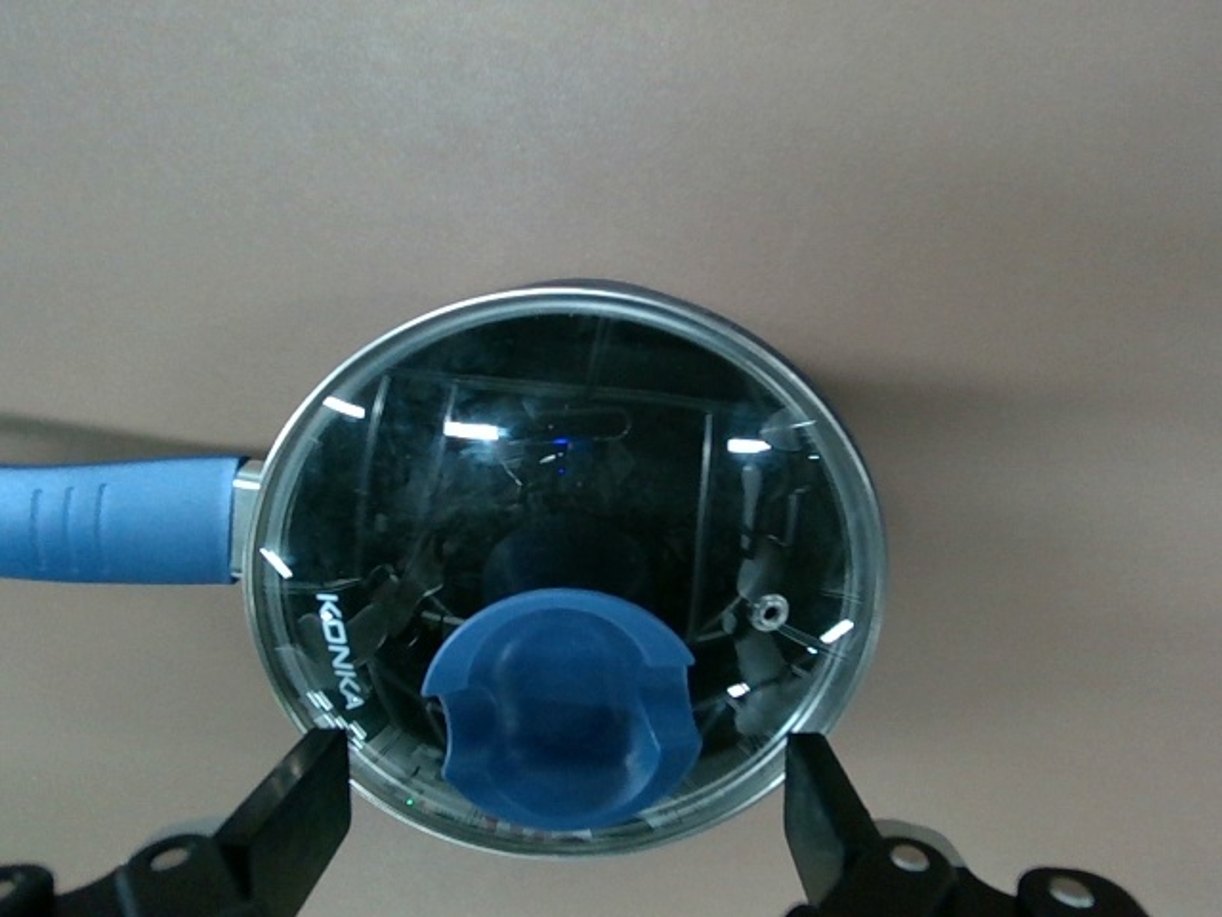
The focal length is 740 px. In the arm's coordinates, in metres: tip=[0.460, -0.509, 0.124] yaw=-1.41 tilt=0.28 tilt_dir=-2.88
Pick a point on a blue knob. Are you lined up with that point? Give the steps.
Blue knob: at (560, 709)
Going straight down, the gripper lands at: (570, 746)
Error right in the image ≈ -0.002 m
Error up in the image ≈ 0.008 m
Image right, in the arm's axes = (cos(yaw), sin(yaw)) = (cos(-1.41), sin(-1.41)) = (0.160, -0.987)
Image up, in the arm's axes = (-sin(yaw), cos(yaw)) = (0.987, 0.160)
Move = error right × image right + error up × image up = -0.002 × (0.160, -0.987) + 0.008 × (0.987, 0.160) = (0.008, 0.003) m
Target = tip + move = (0.460, -0.509) + (0.008, 0.003) = (0.468, -0.506) m
Distance to move = √(0.008² + 0.003²) = 0.009 m
Lined up (within 0.02 m)? 0.009 < 0.02, so yes
